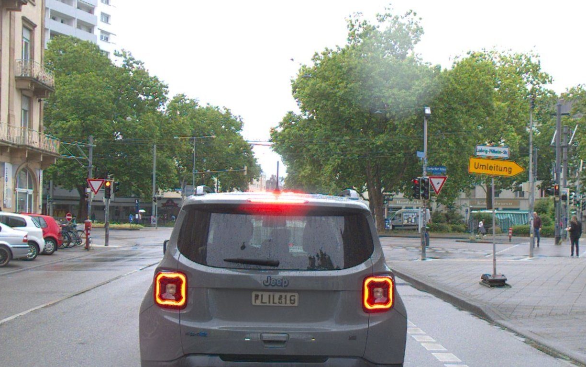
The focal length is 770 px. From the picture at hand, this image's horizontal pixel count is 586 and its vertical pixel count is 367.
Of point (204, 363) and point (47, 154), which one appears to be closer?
point (204, 363)

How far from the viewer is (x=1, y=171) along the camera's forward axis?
39585 mm

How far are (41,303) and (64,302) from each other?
39 centimetres

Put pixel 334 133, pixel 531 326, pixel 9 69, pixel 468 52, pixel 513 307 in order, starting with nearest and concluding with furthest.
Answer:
pixel 531 326, pixel 513 307, pixel 9 69, pixel 334 133, pixel 468 52

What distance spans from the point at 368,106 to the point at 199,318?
67679 mm

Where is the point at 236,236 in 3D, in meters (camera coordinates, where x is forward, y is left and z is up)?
(4.80, 0.35, -0.32)

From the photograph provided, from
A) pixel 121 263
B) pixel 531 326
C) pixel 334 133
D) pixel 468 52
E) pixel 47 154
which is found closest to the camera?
pixel 531 326

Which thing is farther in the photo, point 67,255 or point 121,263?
point 67,255

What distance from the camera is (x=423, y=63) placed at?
79048 mm

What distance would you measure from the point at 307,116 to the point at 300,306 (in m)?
72.9

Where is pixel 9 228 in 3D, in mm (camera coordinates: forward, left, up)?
(23286, 8439, -1289)

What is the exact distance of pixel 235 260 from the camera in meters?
4.76

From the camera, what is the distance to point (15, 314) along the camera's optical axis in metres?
12.4

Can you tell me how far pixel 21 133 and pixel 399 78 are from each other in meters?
41.1

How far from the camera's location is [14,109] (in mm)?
41728

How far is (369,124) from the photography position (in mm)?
79075

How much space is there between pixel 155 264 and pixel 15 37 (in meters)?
40.3

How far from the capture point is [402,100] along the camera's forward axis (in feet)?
228

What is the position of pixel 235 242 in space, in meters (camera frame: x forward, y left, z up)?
(4.71, 0.35, -0.34)

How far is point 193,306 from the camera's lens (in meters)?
4.72

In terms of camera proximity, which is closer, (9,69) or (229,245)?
(229,245)

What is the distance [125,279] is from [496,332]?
1091 cm

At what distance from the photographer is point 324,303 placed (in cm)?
469
